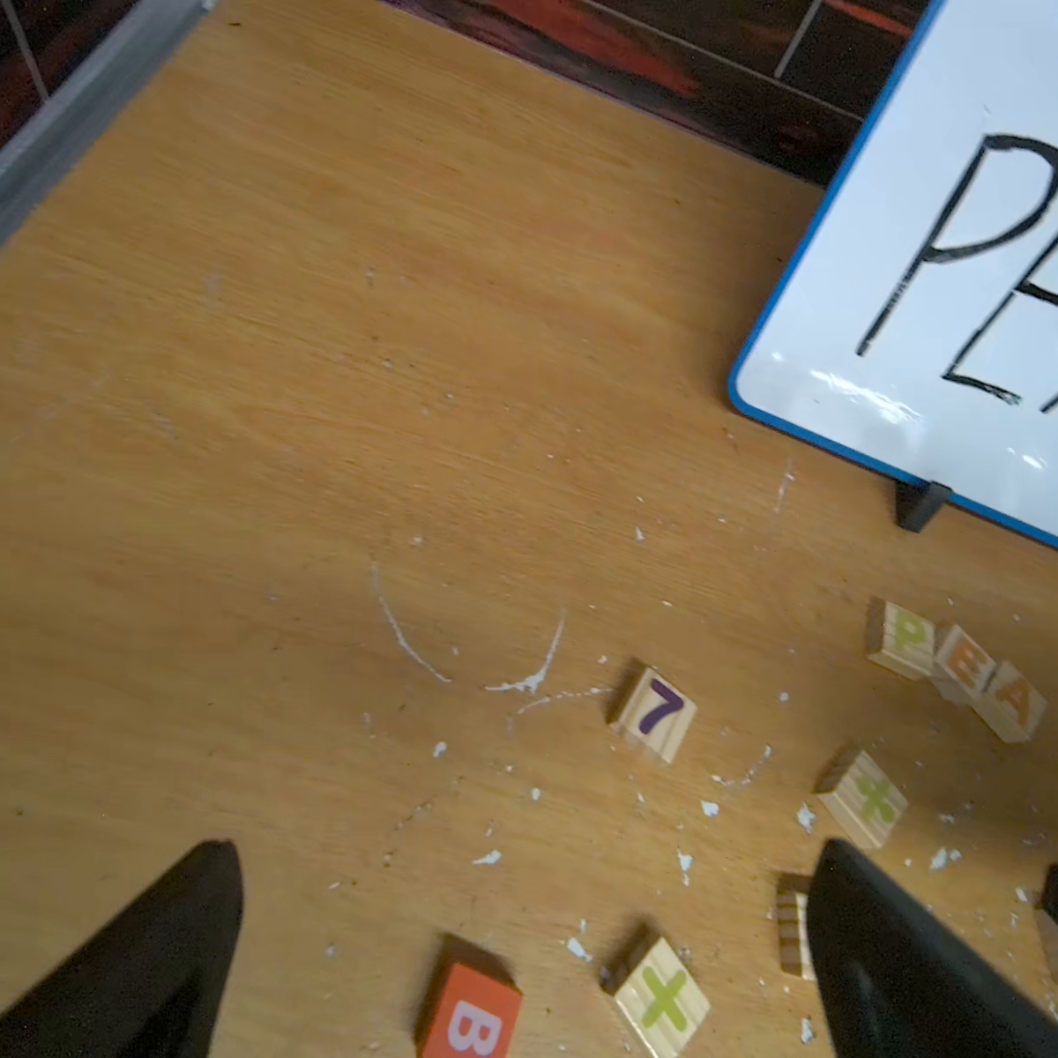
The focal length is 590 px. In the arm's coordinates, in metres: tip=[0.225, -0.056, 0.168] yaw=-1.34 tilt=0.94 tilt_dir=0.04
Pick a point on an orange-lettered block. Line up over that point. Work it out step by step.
Orange-lettered block: pixel (475, 1011)
Going straight down, the gripper lands at: (400, 846)
Gap right in the image ≈ 0.029 m
Gap up in the image ≈ -0.050 m
Image right, in the arm's axes = (cos(yaw), sin(yaw)) = (cos(-1.34), sin(-1.34)) = (0.229, -0.973)
Image up, in the arm's axes = (-sin(yaw), cos(yaw)) = (0.973, 0.229)
Move = gap right × image right + gap up × image up = 0.029 × (0.229, -0.973) + (-0.050) × (0.973, 0.229) = (-0.042, -0.040) m
Goal = tip + move = (0.225, -0.056) + (-0.042, -0.040) = (0.183, -0.096) m
Distance to move = √((-0.042)² + (-0.040)²) = 0.058 m
Lined up to begin with (within 0.02 m)? 0.058 ≥ 0.02, so no
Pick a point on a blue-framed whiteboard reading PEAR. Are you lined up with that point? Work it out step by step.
Blue-framed whiteboard reading PEAR: pixel (1046, 328)
Going straight down, the gripper lands at: (400, 846)
Gap right in the image ≈ 0.309 m
Gap up in the image ≈ 0.226 m
Image right, in the arm's axes = (cos(yaw), sin(yaw)) = (cos(-1.34), sin(-1.34)) = (0.229, -0.973)
Image up, in the arm's axes = (-sin(yaw), cos(yaw)) = (0.973, 0.229)
Move = gap right × image right + gap up × image up = 0.309 × (0.229, -0.973) + 0.226 × (0.973, 0.229) = (0.291, -0.249) m
Goal = tip + move = (0.225, -0.056) + (0.291, -0.249) = (0.516, -0.305) m
Distance to move = √(0.291² + (-0.249)²) = 0.383 m
Lined up (within 0.02 m)? 0.383 ≥ 0.02, so no
